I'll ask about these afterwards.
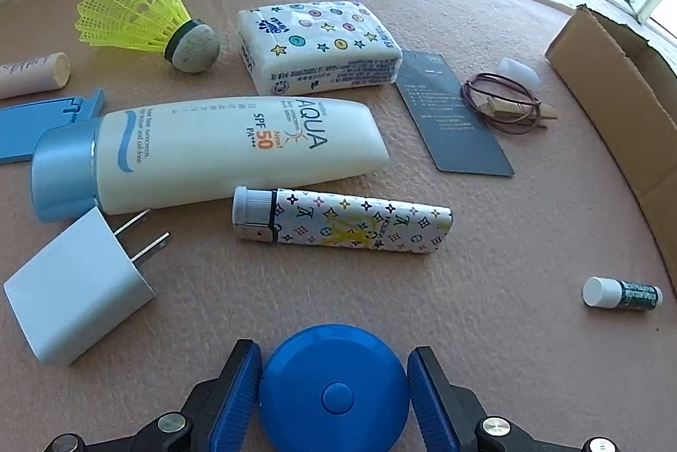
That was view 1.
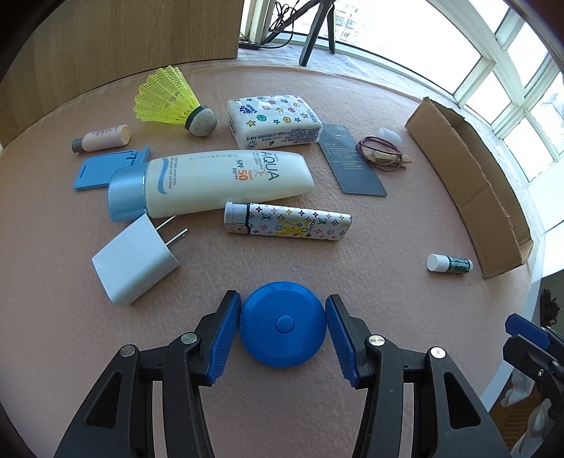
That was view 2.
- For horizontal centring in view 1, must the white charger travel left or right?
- right
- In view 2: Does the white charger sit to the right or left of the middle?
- left
